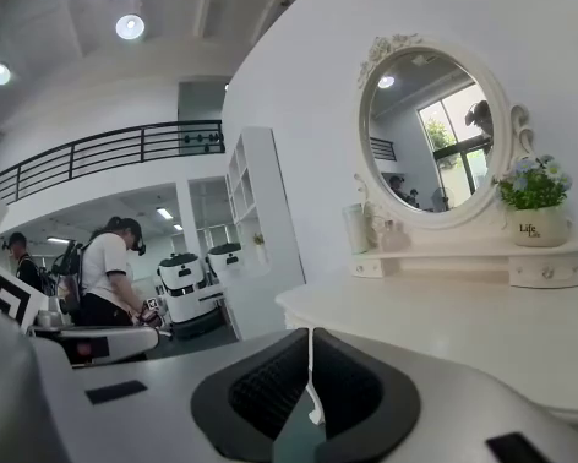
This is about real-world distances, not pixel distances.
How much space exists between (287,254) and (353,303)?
0.967m

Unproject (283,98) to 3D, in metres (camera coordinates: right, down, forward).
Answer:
(-0.062, -0.971, 1.213)

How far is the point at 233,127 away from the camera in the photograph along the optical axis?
8.773 feet

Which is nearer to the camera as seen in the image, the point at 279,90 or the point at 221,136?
the point at 279,90

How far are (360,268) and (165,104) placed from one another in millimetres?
5008

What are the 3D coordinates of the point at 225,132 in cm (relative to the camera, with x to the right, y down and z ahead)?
(-120.7, -184.3, 324.9)

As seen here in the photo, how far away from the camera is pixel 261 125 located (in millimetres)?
1673

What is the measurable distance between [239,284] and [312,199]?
755 mm

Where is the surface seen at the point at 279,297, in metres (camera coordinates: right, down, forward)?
(-0.039, 0.252, 0.691)

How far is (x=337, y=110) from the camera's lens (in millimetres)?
790

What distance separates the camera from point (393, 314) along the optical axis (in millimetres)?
346

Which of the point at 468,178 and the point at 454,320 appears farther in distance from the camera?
the point at 468,178

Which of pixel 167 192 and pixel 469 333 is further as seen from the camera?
pixel 167 192

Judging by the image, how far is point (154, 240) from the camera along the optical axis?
3.838 metres

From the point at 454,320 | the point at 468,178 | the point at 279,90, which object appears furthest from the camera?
the point at 279,90

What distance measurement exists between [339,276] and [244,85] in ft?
8.093

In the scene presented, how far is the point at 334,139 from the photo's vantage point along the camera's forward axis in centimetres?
85.0

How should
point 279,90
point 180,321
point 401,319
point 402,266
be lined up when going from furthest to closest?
point 180,321 → point 279,90 → point 402,266 → point 401,319

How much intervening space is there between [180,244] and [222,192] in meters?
1.380

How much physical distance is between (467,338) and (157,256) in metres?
4.882

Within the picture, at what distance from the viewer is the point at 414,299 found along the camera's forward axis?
1.218ft

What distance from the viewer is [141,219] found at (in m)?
3.813

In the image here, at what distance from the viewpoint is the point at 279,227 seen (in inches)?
55.61
